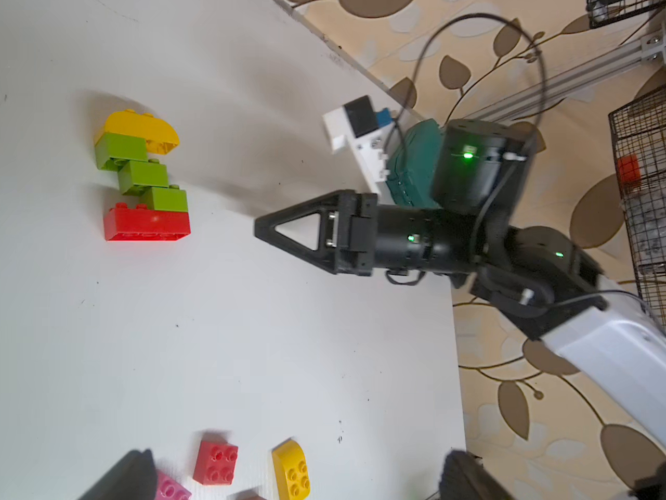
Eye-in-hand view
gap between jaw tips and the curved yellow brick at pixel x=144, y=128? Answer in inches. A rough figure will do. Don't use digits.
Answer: Twelve inches
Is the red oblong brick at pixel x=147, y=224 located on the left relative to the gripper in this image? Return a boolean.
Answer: True
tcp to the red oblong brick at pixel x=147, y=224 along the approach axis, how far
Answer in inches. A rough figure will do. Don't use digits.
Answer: Nine inches
